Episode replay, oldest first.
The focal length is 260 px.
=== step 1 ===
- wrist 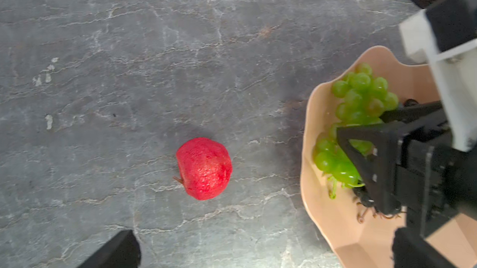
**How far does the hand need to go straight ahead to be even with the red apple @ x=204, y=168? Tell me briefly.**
Around 13.0 cm forward.

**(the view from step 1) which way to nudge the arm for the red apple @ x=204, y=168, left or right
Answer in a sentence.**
That's left.

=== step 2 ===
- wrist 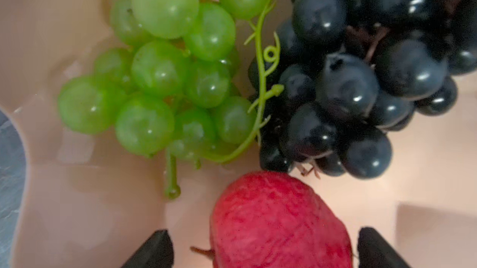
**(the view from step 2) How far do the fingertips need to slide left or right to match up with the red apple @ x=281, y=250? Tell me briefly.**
Probably 0.7 cm to the right.

